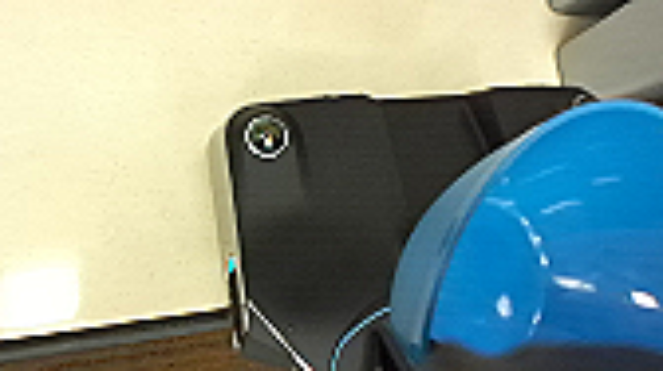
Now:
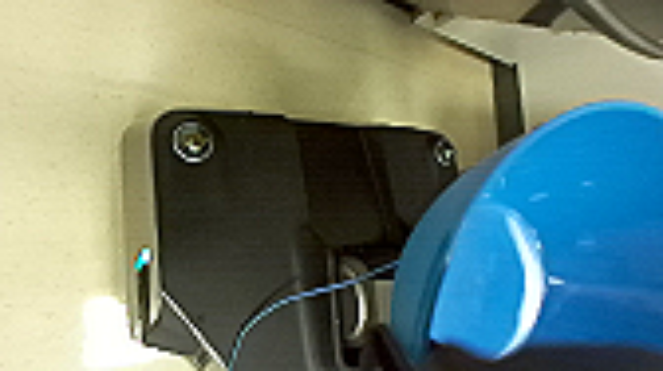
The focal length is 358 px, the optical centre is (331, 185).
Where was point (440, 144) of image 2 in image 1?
[577, 100]
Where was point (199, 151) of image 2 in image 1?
[274, 146]
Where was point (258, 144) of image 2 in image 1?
[338, 130]
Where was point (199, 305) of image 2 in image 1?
[286, 317]
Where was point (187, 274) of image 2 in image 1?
[271, 281]
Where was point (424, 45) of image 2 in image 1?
out of view
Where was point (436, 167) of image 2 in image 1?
hidden
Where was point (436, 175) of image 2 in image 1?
hidden
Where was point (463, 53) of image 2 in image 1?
out of view
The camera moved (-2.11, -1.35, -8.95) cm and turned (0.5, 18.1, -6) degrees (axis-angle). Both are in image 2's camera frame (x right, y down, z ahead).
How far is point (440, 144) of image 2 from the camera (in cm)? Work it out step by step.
Match in image 1: (577, 100)
Lens distortion: small
Corrected for the turn = (577, 100) rotated by (-0.5, -18.1, 6) degrees = (442, 132)
Shift in y = 132 - 144 = -12 px
Pixels from centre = 132 - 185 = -53 px
Depth = (focal length * move down - pixels from centre * move ahead) / shift = (358 * (-1.35) - (-53) * (-8.95)) / (-12) = (-483.3 - 474.35) / (-12) = -957.65 / (-12) = 79.8 cm
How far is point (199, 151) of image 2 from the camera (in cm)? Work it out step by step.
Match in image 1: (274, 146)
Lens distortion: small
Corrected for the turn = (274, 146) rotated by (-0.5, -18.1, 6) degrees = (153, 132)
Shift in x = 153 - 199 = -46 px
Pixels from centre = 153 - 331 = -178 px
Depth = (focal length * move right - pixels from centre * move ahead) / shift = (358 * (-2.11) - (-178) * (-8.95)) / (-46) = (-755.38 - 1593.1) / (-46) = -2348.48 / (-46) = 51.1 cm
